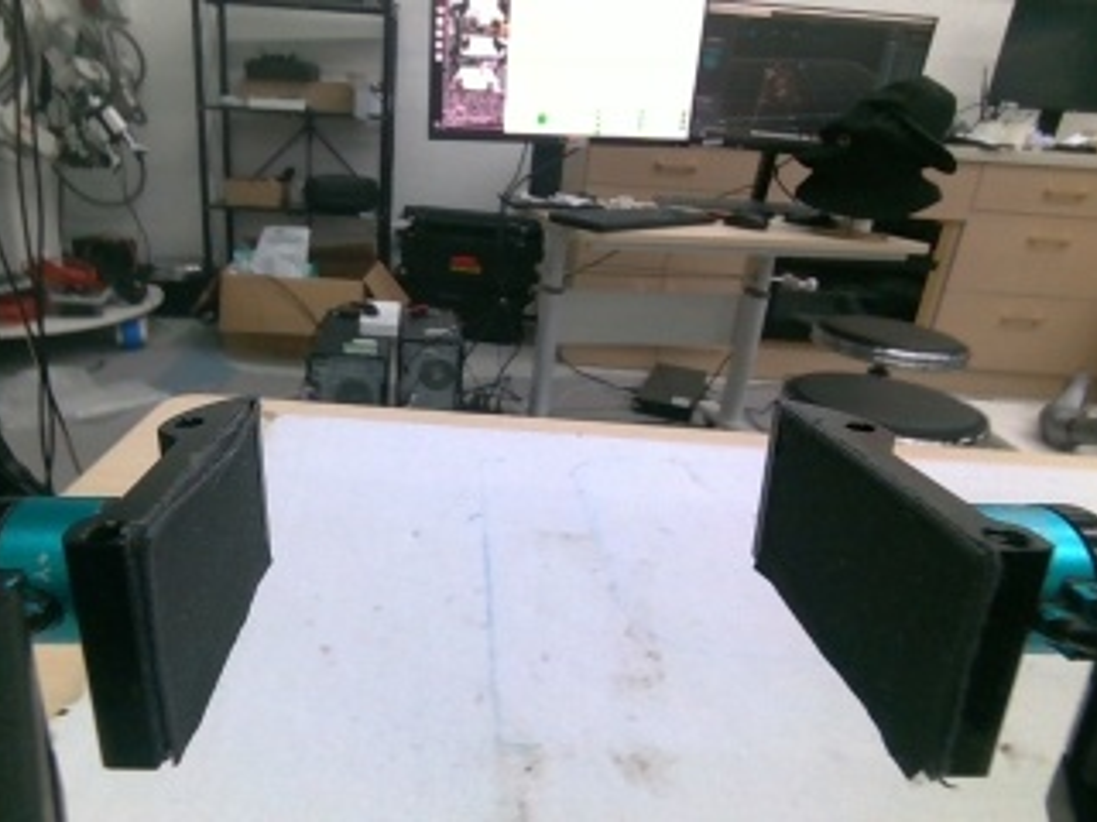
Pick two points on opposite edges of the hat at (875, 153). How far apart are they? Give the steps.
Physical size ≈ 24.8 cm
Endpoints: (875, 94), (875, 217)
Size in pixels = 217 - 94 = 123 px
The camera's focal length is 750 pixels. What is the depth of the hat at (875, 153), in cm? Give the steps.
Distance from the camera = focal length · physical size / size in pixels = 750 · 24.8 / 123 = 151.2 cm
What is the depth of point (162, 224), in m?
3.117
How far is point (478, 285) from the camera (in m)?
2.886
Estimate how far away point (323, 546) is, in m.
0.339
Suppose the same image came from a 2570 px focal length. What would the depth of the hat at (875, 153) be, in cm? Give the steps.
Distance from the camera = focal length · physical size / size in pixels = 2570 · 24.8 / 123 = 518.2 cm
